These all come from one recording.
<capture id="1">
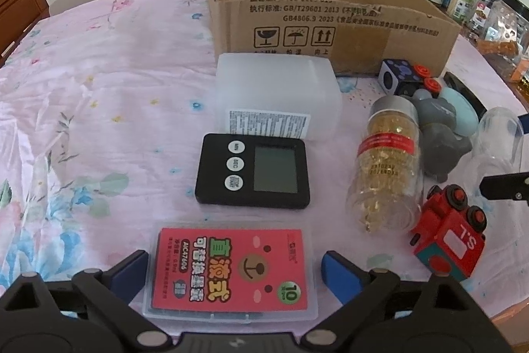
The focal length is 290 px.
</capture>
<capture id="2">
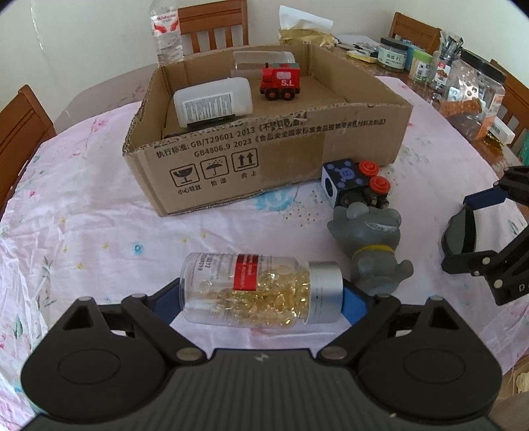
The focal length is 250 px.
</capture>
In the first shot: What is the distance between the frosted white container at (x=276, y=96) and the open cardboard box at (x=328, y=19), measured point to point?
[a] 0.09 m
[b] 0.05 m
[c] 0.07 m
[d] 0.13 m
a
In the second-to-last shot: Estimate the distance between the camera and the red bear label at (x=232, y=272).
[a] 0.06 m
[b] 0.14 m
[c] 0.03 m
b
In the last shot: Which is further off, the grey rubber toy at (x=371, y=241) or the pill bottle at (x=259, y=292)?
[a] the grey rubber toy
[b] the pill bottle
a
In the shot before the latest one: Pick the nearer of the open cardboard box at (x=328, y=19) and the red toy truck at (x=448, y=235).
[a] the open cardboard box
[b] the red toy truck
b
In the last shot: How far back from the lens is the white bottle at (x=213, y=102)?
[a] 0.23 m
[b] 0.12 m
a
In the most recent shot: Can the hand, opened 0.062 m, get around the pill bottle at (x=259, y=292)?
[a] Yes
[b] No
a
